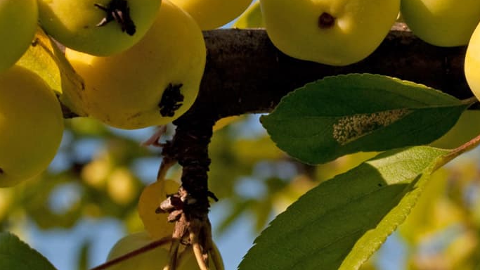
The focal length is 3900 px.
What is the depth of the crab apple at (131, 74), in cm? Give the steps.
Opposite edges: (65, 54), (206, 54)
Real span ≈ 2.8 cm
Span in the image = 206 − 65 = 141 px
Distance from the camera = focal length × real span ÷ span in the image = 3900 × 2.8 ÷ 141 = 77.4 cm
